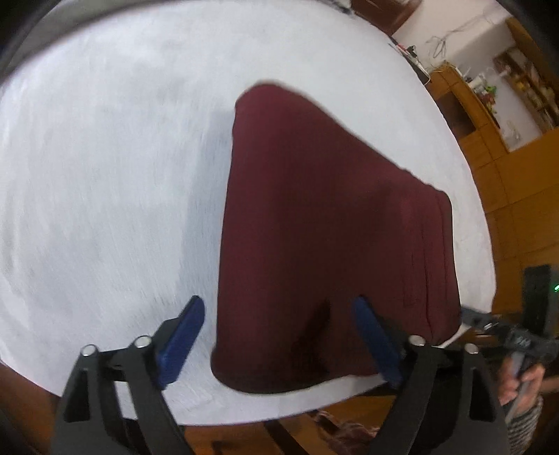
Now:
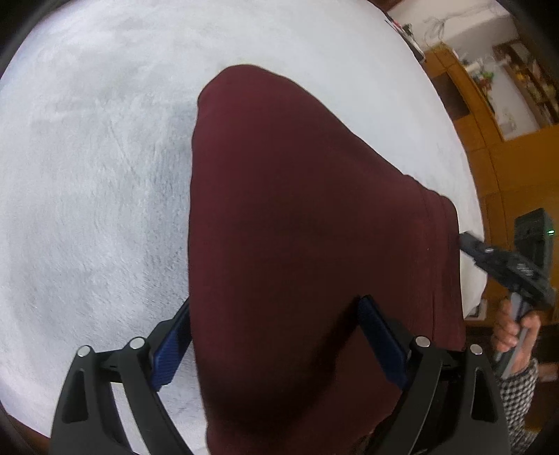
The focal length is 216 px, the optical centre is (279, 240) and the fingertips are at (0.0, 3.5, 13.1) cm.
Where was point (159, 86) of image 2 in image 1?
[200, 98]
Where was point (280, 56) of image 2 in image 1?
[297, 76]
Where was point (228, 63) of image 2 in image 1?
[253, 81]
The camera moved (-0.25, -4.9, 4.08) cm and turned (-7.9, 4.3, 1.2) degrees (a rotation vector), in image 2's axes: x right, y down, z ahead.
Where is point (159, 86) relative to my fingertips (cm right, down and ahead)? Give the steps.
In image 1: (200, 98)
Lens distortion: too large to triangulate
Depth ≈ 11.5 cm
Right of the camera ≈ -9.3 cm
Down from the camera ≈ -11.8 cm
Offset = (right, down, depth) - fingertips = (-9.3, -11.8, 11.5) - (0.0, 3.5, 13.1) = (-9.3, -15.3, -1.6) cm
If I closed now, would that point be between the fingertips? no
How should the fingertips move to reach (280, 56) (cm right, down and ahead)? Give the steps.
In image 1: (297, 76)
Lens distortion: too large to triangulate
Depth ≈ 17.6 cm
Right of the camera ≈ 0.0 cm
Down from the camera ≈ -20.5 cm
Offset = (right, down, depth) - fingertips = (0.0, -20.5, 17.6) - (0.0, 3.5, 13.1) = (0.0, -24.0, 4.5) cm
If I closed now, would that point be between the fingertips? no
